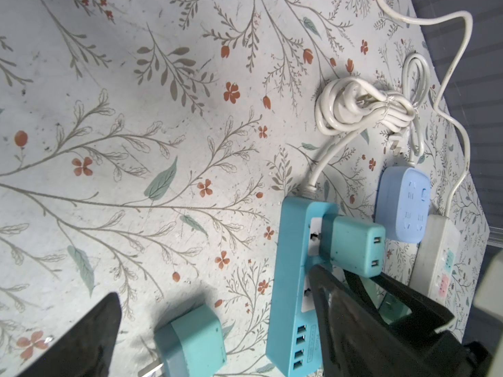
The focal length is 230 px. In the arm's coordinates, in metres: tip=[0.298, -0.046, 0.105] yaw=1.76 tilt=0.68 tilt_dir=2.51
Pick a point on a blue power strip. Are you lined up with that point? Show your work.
Blue power strip: pixel (294, 338)
Where the gripper would land, going straight down: (159, 243)
Error right in the image: about 0.115 m
Error up in the image: about -0.094 m
Image right, in the arm's axes = (cos(yaw), sin(yaw)) = (cos(1.76), sin(1.76)) = (-0.188, 0.982)
Image up, in the arm's axes = (-sin(yaw), cos(yaw)) = (-0.982, -0.188)
Move = error right * image right + error up * image up = 0.115 * (-0.188, 0.982) + (-0.094) * (-0.982, -0.188) = (0.071, 0.131) m
Goal = tip + move = (0.298, -0.046) + (0.071, 0.131) = (0.369, 0.085) m
Length of the move = sqrt(0.071^2 + 0.131^2) = 0.149 m
Lined up (within 0.02 m)? 0.149 >= 0.02, so no
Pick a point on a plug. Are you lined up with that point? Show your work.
Plug: pixel (353, 238)
Where the gripper would land, going straight down: (159, 243)
Error right in the image: about 0.144 m
Error up in the image: about -0.003 m
Image right, in the arm's axes = (cos(yaw), sin(yaw)) = (cos(1.76), sin(1.76)) = (-0.188, 0.982)
Image up, in the arm's axes = (-sin(yaw), cos(yaw)) = (-0.982, -0.188)
Move = error right * image right + error up * image up = 0.144 * (-0.188, 0.982) + (-0.003) * (-0.982, -0.188) = (-0.024, 0.142) m
Goal = tip + move = (0.298, -0.046) + (-0.024, 0.142) = (0.274, 0.096) m
Length of the move = sqrt((-0.024)^2 + 0.142^2) = 0.144 m
Lined up (within 0.02 m)? 0.144 >= 0.02, so no
